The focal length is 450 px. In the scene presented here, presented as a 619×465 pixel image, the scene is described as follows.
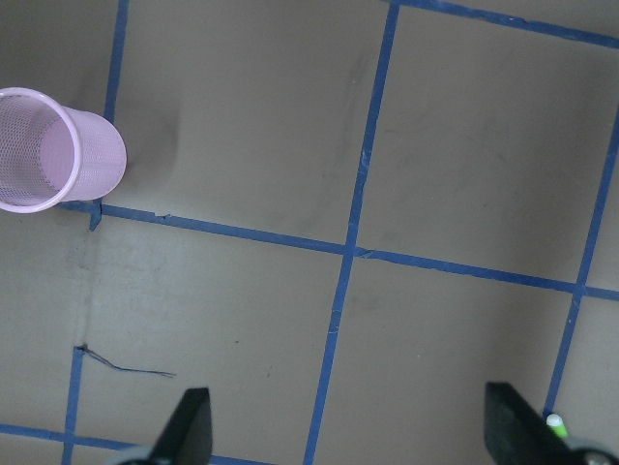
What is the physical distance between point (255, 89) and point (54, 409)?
37.7cm

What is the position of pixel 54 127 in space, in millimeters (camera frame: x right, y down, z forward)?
(-236, -98, 412)

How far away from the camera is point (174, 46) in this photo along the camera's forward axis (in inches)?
16.25

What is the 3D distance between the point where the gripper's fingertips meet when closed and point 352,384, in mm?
317

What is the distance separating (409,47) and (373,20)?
0.041 m

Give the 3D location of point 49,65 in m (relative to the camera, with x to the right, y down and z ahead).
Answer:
(-0.241, -0.155, 0.412)

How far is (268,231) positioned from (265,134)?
9.2 cm

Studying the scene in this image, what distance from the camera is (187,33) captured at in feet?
1.351

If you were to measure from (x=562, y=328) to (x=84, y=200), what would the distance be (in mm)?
477

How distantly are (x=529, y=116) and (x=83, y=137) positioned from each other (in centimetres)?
39.4

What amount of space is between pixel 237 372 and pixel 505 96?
1.236 ft

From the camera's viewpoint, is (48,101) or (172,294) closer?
(48,101)

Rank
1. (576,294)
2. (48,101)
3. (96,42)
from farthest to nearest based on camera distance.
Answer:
(576,294) → (96,42) → (48,101)

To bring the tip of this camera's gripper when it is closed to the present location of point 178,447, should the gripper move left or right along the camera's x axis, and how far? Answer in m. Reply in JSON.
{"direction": "left", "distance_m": 0.045}

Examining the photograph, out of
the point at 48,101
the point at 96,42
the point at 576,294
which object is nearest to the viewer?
the point at 48,101

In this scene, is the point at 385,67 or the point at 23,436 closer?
the point at 385,67

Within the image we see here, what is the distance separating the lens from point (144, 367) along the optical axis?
0.451 meters

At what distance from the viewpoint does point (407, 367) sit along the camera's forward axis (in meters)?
0.461

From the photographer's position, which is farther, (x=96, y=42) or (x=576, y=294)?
(x=576, y=294)

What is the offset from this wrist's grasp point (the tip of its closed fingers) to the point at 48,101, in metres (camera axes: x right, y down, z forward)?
(-0.200, -0.153, 0.160)

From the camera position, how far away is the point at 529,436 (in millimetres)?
115

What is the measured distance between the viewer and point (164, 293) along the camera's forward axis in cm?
44.2

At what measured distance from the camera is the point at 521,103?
0.429 meters

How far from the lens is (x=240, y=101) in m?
0.421

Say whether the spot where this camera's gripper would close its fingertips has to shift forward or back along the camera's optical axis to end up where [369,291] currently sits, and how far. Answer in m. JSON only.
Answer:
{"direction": "forward", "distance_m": 0.289}

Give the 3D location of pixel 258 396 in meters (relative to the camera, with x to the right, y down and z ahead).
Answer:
(-0.053, 0.166, 0.460)

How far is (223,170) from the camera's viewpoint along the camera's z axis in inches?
16.90
